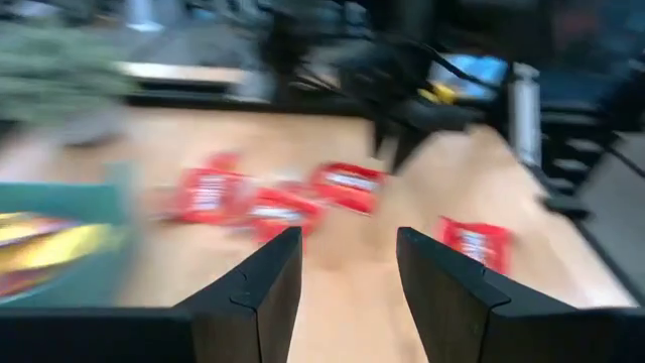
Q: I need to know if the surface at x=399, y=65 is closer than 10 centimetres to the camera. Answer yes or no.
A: no
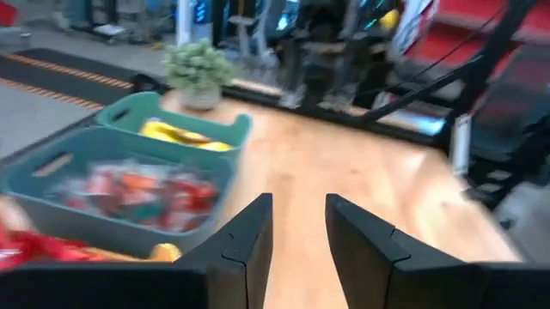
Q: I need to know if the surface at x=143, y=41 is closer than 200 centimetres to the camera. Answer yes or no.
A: no
